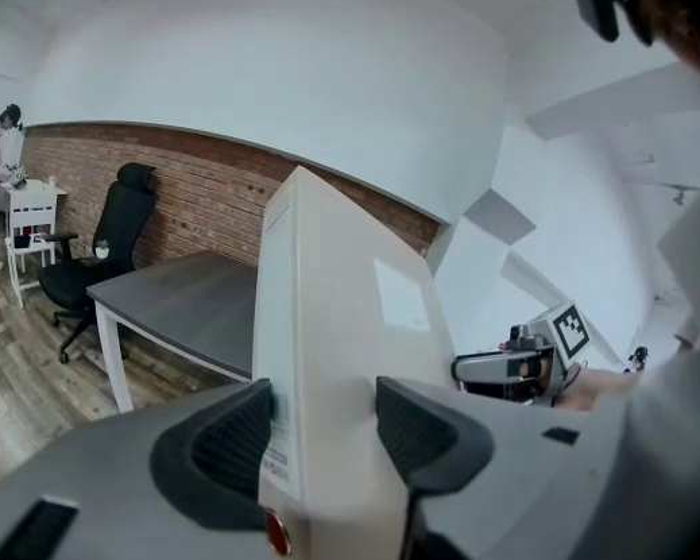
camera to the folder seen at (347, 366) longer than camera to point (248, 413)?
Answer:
yes
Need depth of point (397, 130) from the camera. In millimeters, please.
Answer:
922 millimeters
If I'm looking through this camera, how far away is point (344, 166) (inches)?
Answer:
37 inches
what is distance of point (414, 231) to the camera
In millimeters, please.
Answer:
1204 millimeters
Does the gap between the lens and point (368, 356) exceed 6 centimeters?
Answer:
yes
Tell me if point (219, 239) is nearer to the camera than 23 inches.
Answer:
no
